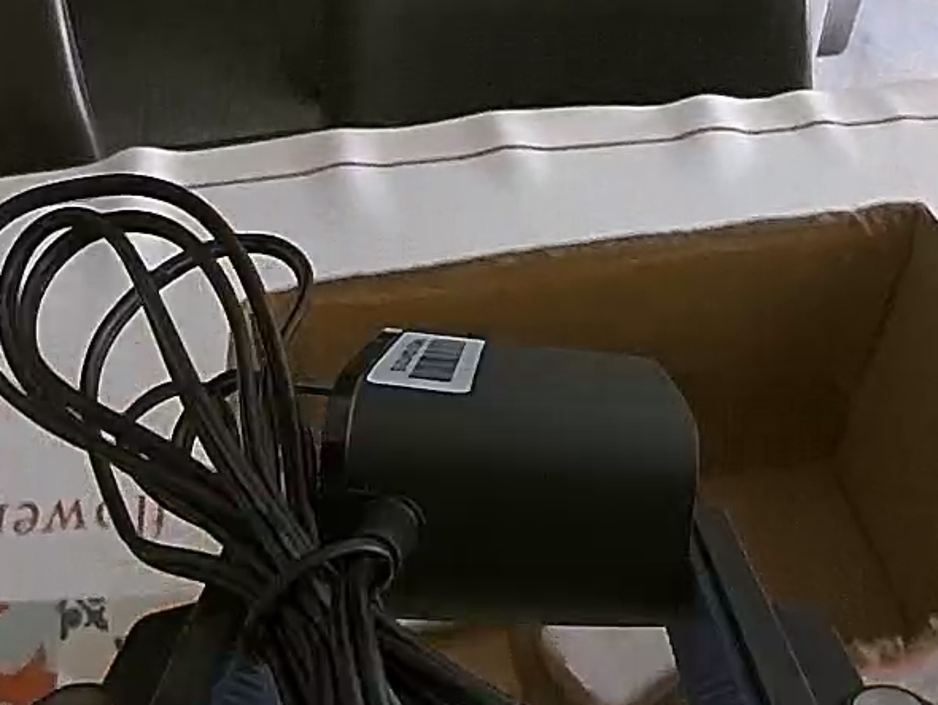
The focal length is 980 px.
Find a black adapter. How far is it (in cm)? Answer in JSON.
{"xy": [539, 467], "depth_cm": 10.4}
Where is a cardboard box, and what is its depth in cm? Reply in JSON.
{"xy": [884, 424], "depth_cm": 36.0}
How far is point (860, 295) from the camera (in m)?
0.341
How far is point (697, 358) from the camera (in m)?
0.346
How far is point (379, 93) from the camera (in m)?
0.757
